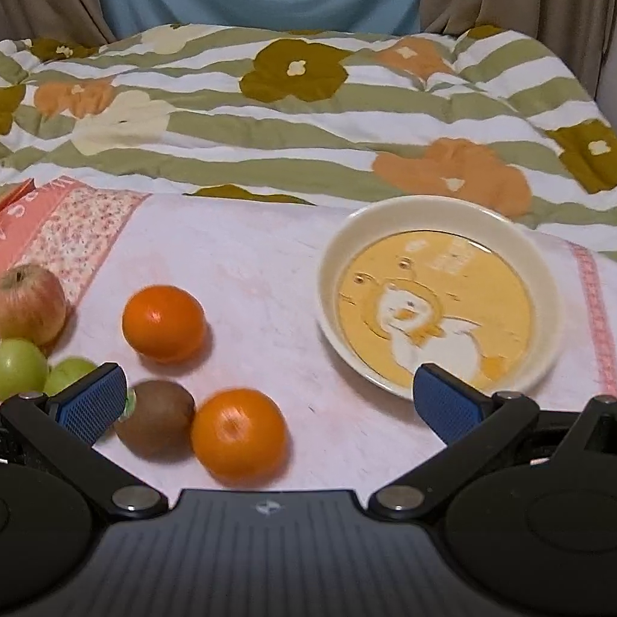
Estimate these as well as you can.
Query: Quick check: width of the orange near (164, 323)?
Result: Roughly 6.2 cm
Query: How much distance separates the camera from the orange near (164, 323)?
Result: Roughly 30.7 cm
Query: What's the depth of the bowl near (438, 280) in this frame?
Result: Roughly 35.0 cm
